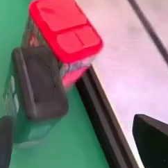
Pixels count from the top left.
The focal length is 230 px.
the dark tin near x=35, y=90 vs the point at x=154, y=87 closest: dark tin near x=35, y=90
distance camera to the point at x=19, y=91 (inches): 6.1
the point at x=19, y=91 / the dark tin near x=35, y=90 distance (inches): 0.5
